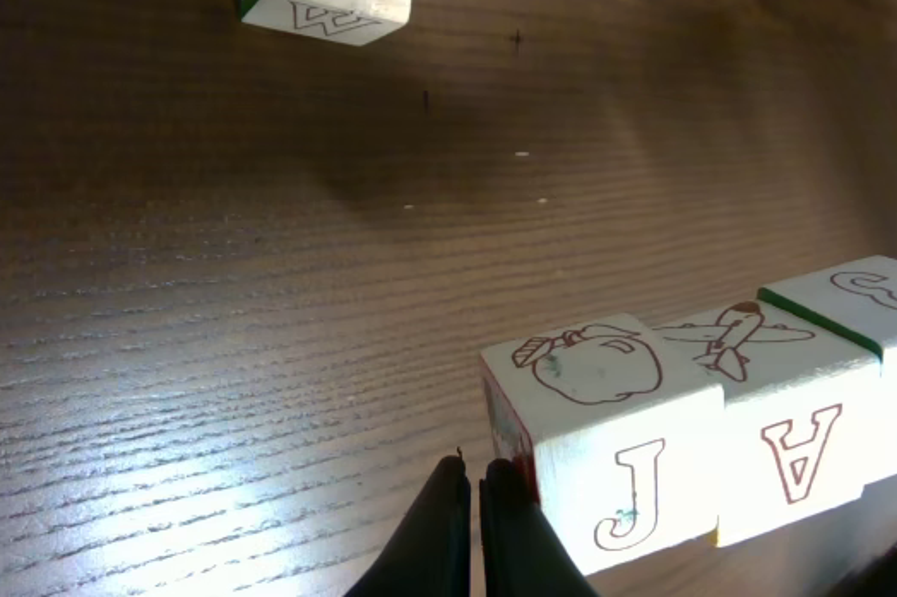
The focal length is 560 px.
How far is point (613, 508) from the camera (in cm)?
8.2
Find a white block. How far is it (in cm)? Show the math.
Pixel: (346, 12)
Edge pixels: (240, 13), (409, 13)
Span in pixels = 409 - 240 = 169 px
True span ≈ 3.8 cm
Distance = focal length · true span / span in pixels = 560 · 3.8 / 169 = 12.6 cm
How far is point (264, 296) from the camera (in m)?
0.143
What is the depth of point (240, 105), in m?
0.132
